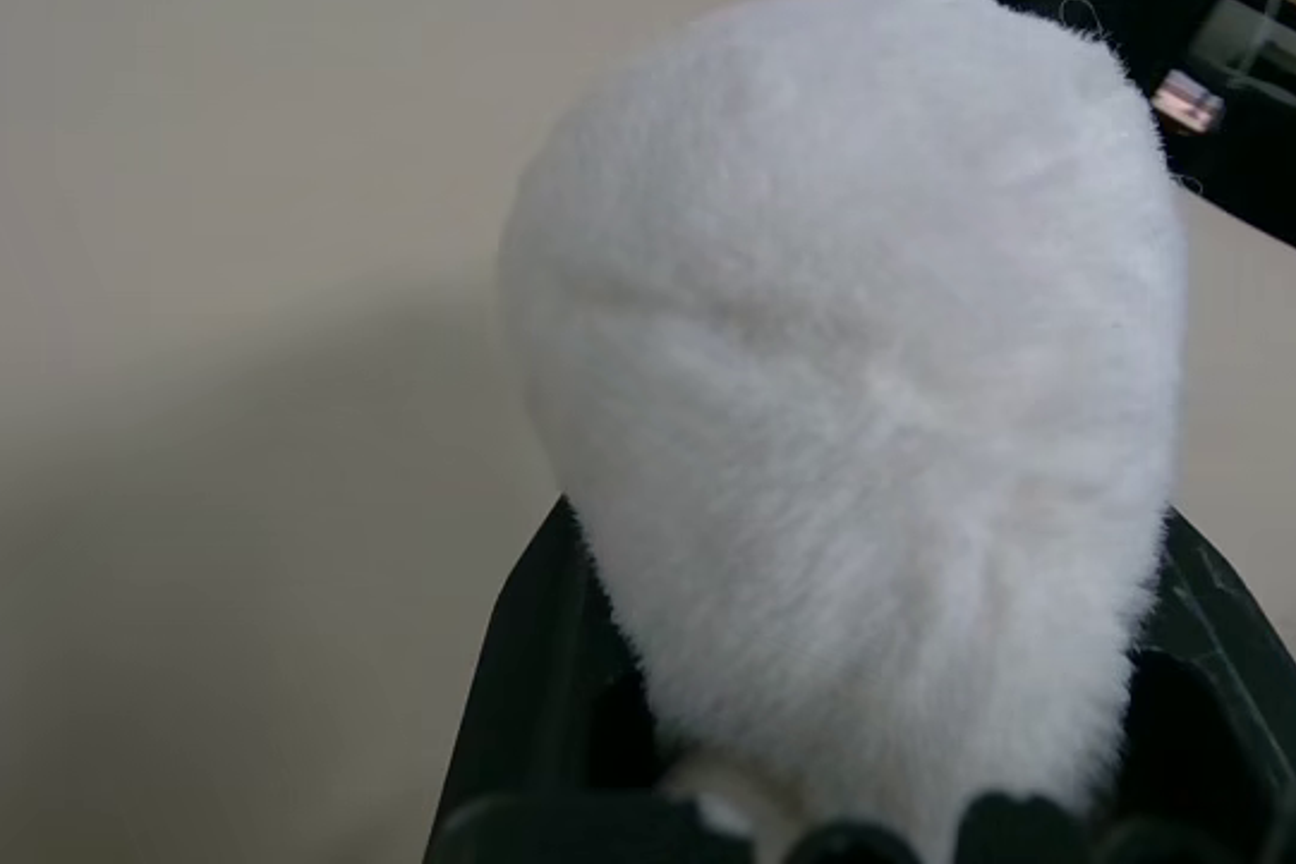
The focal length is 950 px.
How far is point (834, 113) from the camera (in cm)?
6.8
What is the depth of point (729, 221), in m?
0.064
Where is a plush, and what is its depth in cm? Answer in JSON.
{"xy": [861, 388], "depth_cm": 6.1}
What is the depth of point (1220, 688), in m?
0.061
